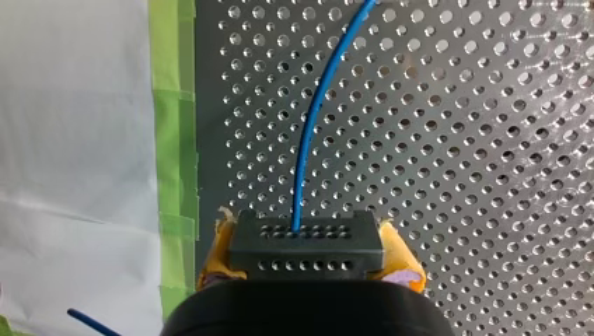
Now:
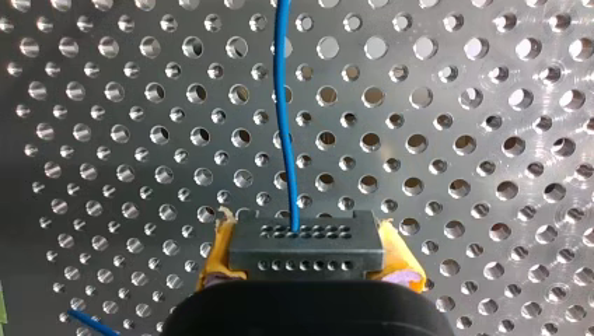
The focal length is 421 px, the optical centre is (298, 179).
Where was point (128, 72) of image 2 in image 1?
[292, 104]
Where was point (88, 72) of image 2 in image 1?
[269, 103]
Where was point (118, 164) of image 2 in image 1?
[280, 154]
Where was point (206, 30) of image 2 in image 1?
[339, 85]
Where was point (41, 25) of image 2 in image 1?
[246, 77]
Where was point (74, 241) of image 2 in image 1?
[248, 195]
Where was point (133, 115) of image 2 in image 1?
[292, 128]
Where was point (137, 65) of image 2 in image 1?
[298, 101]
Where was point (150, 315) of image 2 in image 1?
hidden
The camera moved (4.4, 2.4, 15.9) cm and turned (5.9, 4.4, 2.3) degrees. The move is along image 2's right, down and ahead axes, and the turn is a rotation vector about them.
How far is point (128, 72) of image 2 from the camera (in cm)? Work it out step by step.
In image 1: (292, 104)
Lens distortion: small
Without the rotation = (292, 104) rotated by (-5.9, -4.4, -2.3) degrees = (258, 149)
Disparity in x = 258 - 128 = 130 px
Pixels from centre = 258 - 298 = -40 px
Depth = (focal length * move right - pixels from centre * move ahead) / disparity = (421 * 4.4 - (-40) * 15.9) / 130 = (1852.4 - (-636)) / 130 = 2488.4 / 130 = 19.1 cm
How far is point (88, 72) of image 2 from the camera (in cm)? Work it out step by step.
In image 1: (269, 103)
Lens distortion: small
Without the rotation = (269, 103) rotated by (-5.9, -4.4, -2.3) degrees = (235, 149)
Disparity in x = 235 - 88 = 147 px
Pixels from centre = 235 - 298 = -63 px
Depth = (focal length * move right - pixels from centre * move ahead) / disparity = (421 * 4.4 - (-63) * 15.9) / 147 = (1852.4 - (-1001.7)) / 147 = 2854.1 / 147 = 19.4 cm
